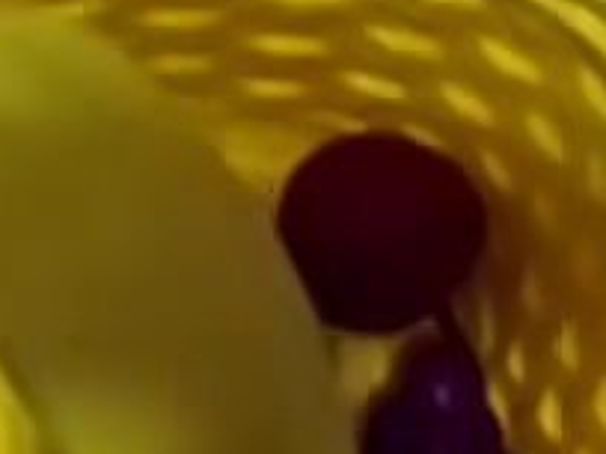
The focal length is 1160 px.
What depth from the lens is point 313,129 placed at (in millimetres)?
260

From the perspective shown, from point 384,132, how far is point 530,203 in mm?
37

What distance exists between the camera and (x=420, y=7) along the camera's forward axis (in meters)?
0.22

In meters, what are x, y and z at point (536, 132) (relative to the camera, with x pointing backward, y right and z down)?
(-0.234, 0.048, -0.020)

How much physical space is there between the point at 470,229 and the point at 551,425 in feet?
0.15

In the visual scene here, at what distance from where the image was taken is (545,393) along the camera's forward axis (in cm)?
24.5

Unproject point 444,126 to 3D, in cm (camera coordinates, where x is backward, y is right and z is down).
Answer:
(-25.1, 3.1, -2.2)

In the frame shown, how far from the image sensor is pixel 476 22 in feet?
0.71

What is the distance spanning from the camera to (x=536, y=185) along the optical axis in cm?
24.2

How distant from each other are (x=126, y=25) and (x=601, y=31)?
8.8cm

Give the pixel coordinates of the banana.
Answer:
(117, 449)

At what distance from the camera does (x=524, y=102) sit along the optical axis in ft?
0.76

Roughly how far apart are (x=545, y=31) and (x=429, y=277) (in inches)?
2.44

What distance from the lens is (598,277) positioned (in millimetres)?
230

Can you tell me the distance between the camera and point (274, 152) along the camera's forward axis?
10.38 inches

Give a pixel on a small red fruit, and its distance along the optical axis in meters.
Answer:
(381, 229), 0.247 meters
